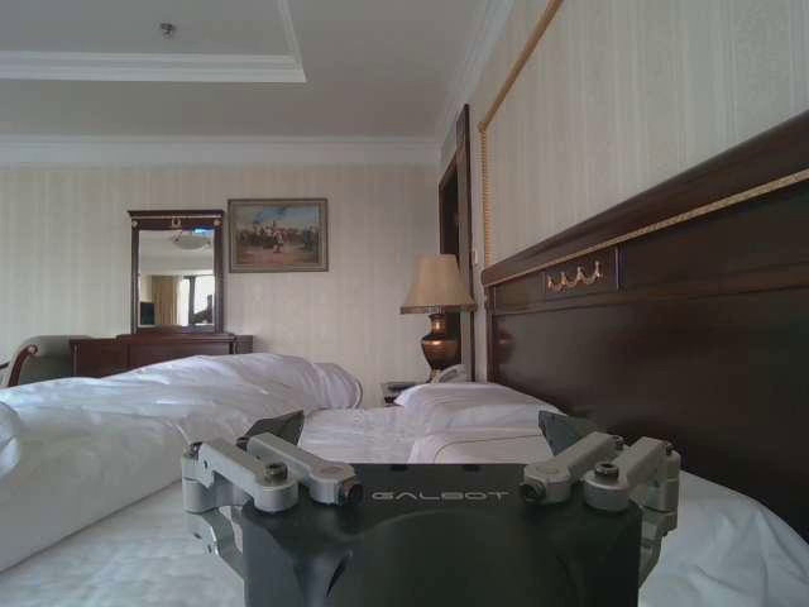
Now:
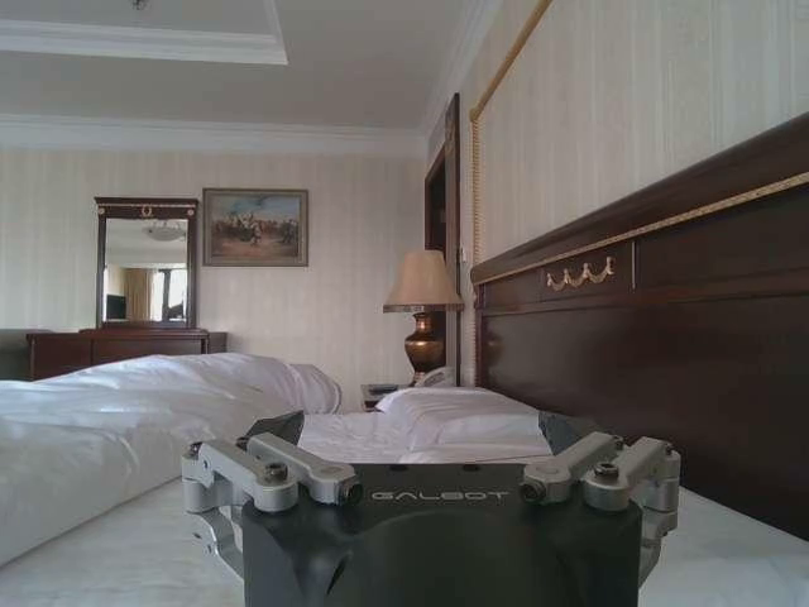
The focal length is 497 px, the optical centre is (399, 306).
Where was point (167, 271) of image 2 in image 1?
[192, 278]
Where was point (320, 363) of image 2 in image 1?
[341, 364]
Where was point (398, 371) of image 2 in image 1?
[416, 368]
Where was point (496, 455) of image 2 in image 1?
[496, 436]
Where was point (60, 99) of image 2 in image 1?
[95, 120]
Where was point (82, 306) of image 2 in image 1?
[117, 313]
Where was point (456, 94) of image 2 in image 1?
[466, 105]
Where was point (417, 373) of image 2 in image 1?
[434, 371]
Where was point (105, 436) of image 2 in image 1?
[165, 424]
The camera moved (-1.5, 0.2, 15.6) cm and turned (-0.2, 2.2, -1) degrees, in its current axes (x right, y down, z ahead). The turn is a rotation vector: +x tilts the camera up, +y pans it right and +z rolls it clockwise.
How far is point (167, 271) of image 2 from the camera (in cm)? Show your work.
Match in image 1: (192, 278)
Lens distortion: small
Without the rotation = (192, 278) rotated by (0.2, -2.2, 1) degrees = (170, 272)
Disparity in x = 170 - 167 = 3 px, too small to triangulate
Estimated depth ≈ 371.8 cm
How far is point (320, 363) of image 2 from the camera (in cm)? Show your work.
Match in image 1: (341, 364)
Lens distortion: small
Without the rotation = (341, 364) rotated by (0.2, -2.2, 1) degrees = (321, 361)
Disparity in y = 361 - 363 = -2 px, too small to triangulate
Estimated depth ≈ 384.8 cm
